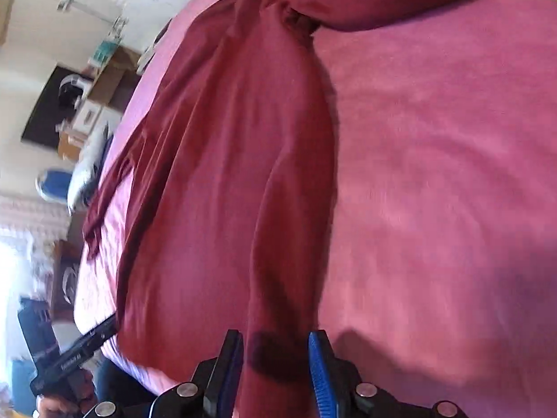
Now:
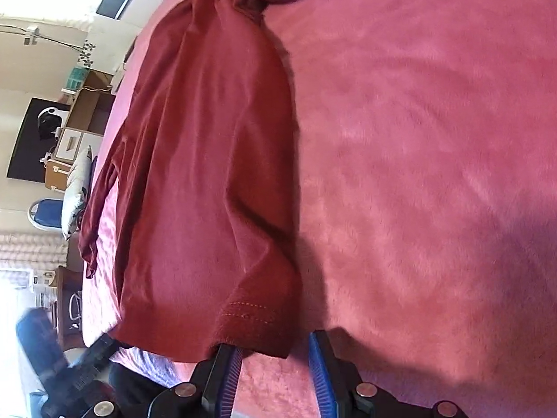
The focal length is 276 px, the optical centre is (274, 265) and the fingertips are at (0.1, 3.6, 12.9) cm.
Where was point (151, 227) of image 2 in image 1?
[161, 245]
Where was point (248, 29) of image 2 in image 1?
[294, 51]
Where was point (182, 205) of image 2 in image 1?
[198, 234]
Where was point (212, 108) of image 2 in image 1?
[243, 133]
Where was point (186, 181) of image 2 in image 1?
[205, 208]
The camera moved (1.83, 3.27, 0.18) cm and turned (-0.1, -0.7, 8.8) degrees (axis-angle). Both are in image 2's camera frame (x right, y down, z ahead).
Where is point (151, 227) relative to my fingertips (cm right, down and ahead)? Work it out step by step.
Same point in image 1: (161, 245)
Lens distortion: too large to triangulate
Depth by eye: about 23.7 cm
Right of the camera: about -11.5 cm
Down from the camera: about -3.6 cm
Offset = (right, down, depth) - fingertips = (-11.5, -3.6, 23.7) - (0.1, 3.6, 12.9) = (-11.6, -7.2, 10.8) cm
Between the fingers? no
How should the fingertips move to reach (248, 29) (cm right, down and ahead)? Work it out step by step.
Same point in image 1: (294, 51)
Lens distortion: too large to triangulate
Depth by eye: about 16.4 cm
Right of the camera: about -2.2 cm
Down from the camera: about -19.4 cm
Offset = (right, down, depth) - fingertips = (-2.2, -19.4, 16.4) - (0.1, 3.6, 12.9) = (-2.3, -23.0, 3.5) cm
Between the fingers? no
